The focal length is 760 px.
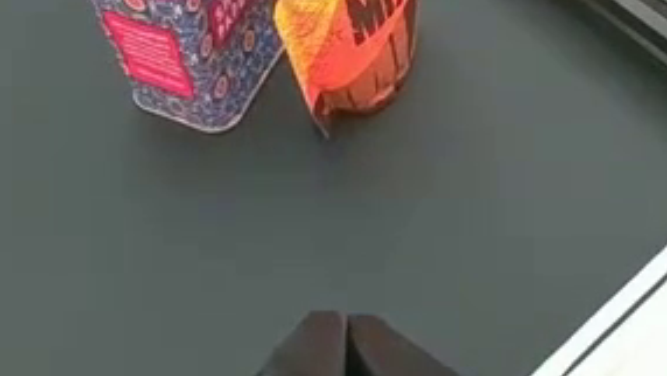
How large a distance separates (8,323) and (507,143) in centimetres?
18.8

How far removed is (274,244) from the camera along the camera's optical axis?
26.4 cm

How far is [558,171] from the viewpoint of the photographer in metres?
0.272

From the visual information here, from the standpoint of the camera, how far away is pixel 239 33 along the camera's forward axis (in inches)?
10.50

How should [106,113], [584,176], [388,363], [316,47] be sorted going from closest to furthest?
1. [388,363]
2. [316,47]
3. [584,176]
4. [106,113]

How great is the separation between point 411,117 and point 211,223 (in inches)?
3.32

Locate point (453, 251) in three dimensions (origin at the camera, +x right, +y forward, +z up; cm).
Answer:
(4.0, 25.8, -2.1)

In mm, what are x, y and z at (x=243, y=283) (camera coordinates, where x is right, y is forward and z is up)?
(-31, 257, -33)

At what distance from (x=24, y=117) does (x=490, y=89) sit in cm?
18.4

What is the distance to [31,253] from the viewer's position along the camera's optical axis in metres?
0.267

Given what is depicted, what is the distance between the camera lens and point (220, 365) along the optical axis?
24.3 cm

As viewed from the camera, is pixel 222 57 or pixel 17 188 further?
pixel 17 188

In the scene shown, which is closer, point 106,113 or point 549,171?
point 549,171

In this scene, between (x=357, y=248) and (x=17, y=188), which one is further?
(x=17, y=188)

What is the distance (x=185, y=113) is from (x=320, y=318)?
194 millimetres

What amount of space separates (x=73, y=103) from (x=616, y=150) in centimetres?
20.8

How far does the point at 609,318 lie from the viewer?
16.6 cm

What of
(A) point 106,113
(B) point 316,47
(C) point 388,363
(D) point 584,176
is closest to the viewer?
(C) point 388,363

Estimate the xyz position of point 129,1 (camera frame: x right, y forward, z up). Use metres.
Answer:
(-0.064, 0.232, 0.058)

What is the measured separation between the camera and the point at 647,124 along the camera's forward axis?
27.9cm

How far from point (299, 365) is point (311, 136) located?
0.205 m

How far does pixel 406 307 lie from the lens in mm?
249

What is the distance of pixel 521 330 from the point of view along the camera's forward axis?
0.244 meters
